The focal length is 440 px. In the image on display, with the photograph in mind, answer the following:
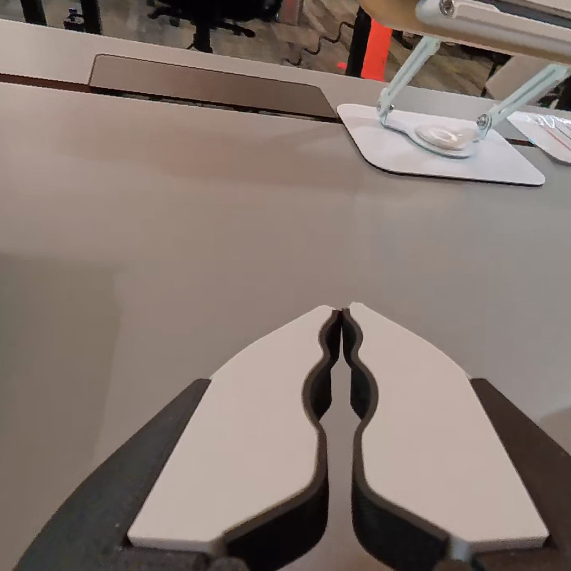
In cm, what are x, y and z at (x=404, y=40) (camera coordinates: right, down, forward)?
(117.4, -227.2, 433.0)

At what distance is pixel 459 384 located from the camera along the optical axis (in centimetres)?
8.7

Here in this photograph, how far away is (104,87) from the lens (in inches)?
19.14

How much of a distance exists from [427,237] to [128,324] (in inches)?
9.46

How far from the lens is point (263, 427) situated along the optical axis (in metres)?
0.081

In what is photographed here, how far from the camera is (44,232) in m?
0.300

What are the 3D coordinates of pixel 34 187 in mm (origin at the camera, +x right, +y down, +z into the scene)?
(-165, -61, 335)

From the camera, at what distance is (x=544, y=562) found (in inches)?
2.05

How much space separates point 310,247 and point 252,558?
273 mm

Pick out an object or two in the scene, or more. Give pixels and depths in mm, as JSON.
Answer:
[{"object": "white-based document stand", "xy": [440, 151], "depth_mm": 491}]

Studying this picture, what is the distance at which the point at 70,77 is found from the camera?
19.26 inches

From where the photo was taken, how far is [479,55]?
4.352 meters

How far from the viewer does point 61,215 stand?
0.316m
